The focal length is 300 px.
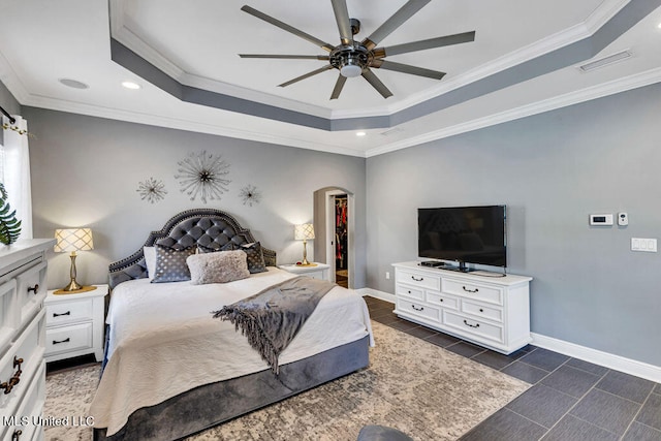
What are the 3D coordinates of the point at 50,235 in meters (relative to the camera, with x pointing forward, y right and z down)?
(3.26, -3.01, 0.17)

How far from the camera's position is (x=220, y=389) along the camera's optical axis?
86.2 inches

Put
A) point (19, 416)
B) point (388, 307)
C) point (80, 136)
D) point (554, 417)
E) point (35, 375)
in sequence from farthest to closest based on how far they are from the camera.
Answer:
point (388, 307), point (80, 136), point (554, 417), point (35, 375), point (19, 416)

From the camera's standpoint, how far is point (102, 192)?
355 cm

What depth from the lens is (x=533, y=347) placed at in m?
3.47

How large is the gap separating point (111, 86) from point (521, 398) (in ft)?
15.2

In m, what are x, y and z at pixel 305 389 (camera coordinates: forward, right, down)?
(2.61, -0.22, 1.45)

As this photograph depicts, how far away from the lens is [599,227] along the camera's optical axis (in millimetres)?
3072

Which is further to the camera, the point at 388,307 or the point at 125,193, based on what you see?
the point at 388,307

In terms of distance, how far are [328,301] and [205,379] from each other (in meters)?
1.15

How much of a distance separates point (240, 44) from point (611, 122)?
3.63 m

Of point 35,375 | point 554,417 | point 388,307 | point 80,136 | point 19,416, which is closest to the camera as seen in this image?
point 19,416

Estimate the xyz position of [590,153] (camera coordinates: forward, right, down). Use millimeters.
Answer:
(3123, 2669, -690)

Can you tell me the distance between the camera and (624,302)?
292 centimetres

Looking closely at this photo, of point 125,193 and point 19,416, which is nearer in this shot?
point 19,416

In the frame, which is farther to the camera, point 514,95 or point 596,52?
point 514,95

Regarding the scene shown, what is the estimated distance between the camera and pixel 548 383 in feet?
8.93

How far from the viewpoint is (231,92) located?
11.8 ft

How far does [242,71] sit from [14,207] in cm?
240

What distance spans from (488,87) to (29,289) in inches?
151

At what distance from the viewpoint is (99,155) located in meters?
3.54

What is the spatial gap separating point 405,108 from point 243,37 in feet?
7.54

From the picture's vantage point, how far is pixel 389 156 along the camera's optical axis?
5.38m
